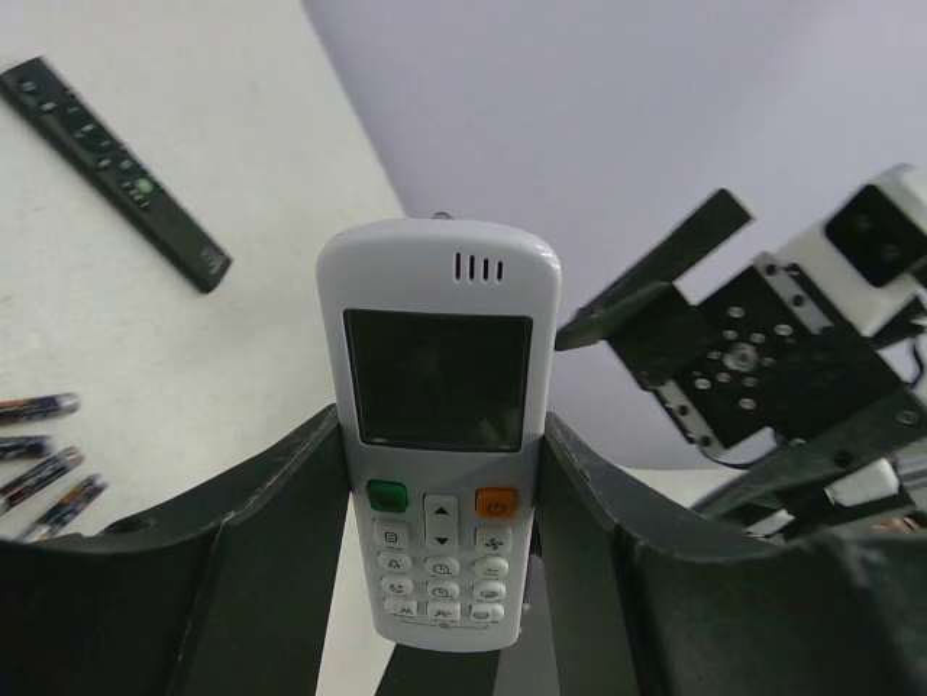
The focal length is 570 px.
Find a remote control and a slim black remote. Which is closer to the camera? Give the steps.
Remote control: pixel (439, 421), depth ≈ 12.4 cm
Slim black remote: pixel (116, 171), depth ≈ 32.9 cm
Depths: 12.4 < 32.9
Closer to the camera: remote control
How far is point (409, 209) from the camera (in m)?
0.811
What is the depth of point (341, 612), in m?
0.385
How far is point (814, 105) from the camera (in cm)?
66.4
